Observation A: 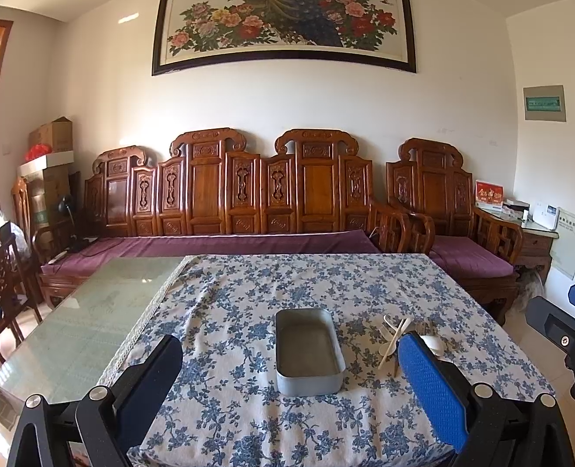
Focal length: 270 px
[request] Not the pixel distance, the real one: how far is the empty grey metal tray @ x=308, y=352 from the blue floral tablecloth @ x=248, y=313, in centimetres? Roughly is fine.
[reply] 21 cm
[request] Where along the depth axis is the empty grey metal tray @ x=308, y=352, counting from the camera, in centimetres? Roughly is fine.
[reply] 53 cm
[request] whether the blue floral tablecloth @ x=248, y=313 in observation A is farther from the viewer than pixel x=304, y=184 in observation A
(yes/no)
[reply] no
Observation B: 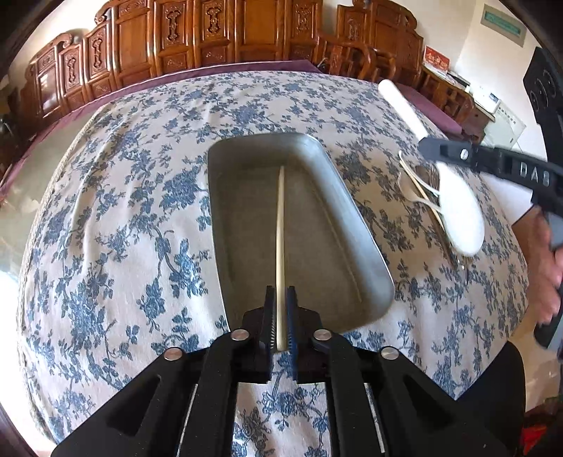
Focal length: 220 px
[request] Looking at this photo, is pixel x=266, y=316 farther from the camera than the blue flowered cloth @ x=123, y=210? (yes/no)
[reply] no
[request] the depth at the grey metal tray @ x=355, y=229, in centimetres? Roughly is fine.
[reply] 19 cm
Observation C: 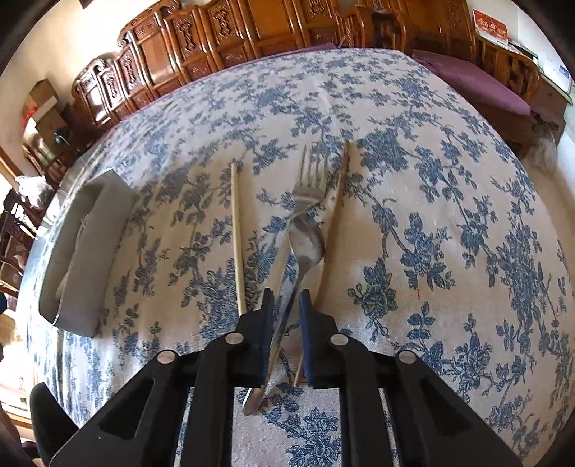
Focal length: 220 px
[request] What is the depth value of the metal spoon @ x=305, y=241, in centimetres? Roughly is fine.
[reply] 15 cm
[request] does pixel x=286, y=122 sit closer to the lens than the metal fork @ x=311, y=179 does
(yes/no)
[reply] no
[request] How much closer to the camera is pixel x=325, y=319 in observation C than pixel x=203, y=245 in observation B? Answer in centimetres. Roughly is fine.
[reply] 12 cm
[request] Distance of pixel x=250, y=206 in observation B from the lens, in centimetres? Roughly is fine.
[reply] 23 cm
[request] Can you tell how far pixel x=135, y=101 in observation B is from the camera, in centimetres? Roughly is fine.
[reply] 38 cm
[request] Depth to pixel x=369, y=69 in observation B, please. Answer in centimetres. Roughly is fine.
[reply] 58 cm
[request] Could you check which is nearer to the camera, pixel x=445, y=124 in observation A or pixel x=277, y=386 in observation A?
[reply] pixel x=277, y=386 in observation A
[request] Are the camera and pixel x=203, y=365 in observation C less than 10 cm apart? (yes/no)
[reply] yes
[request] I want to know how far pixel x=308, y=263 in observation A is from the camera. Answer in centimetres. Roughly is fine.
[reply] 96 cm
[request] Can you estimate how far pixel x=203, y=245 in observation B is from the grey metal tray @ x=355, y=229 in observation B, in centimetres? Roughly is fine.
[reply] 15 cm
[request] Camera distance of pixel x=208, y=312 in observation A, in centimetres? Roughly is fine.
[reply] 67 cm
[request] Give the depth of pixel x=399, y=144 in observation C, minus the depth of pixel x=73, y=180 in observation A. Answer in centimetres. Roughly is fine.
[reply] -145 cm
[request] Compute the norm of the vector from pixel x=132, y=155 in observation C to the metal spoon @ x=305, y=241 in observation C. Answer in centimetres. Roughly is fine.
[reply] 41 cm
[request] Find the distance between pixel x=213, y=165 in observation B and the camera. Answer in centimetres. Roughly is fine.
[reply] 21 cm
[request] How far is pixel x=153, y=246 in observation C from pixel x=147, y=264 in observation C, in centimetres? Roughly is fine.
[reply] 2 cm
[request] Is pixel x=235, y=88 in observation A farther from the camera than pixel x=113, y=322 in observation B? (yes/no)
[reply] yes
